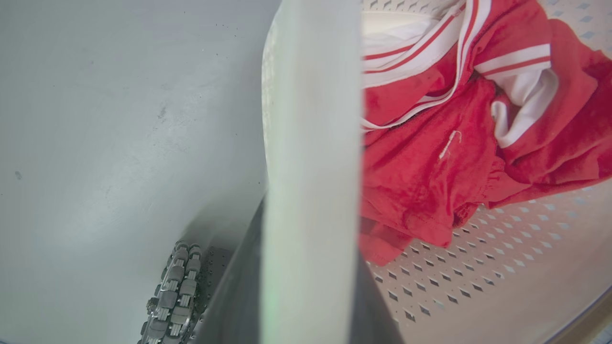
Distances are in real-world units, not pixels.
I'd like to know the distance between the point at 545,149 and the point at 492,77. Round it.

8 centimetres

How far do you reckon the point at 522,28 is from the point at 474,68? Round it.

4 centimetres

At what distance from the camera does the point at 545,149 appear? Round it.

19 centimetres

i need the depth for the point at 492,77
Round it.

19 centimetres

Guess how far the point at 395,142 is from the lens. Round it.

22 centimetres

Depth of the point at 522,28 from the viewer? Round it.

17 centimetres

How far does the point at 489,40 lie from the point of view of this shot? Round it.

18 centimetres

